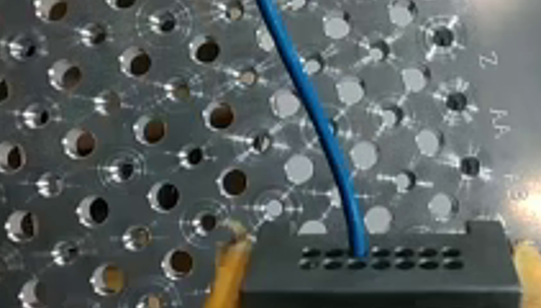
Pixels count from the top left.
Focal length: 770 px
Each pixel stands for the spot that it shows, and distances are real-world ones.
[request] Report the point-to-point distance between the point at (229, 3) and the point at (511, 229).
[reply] 108 millimeters
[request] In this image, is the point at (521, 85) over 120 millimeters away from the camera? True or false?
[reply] true
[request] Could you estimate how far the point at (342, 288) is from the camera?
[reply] 102 millimeters
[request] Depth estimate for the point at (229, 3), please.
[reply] 233 millimeters
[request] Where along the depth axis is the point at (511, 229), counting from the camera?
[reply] 225 millimeters
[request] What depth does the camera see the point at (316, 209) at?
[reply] 228 millimeters
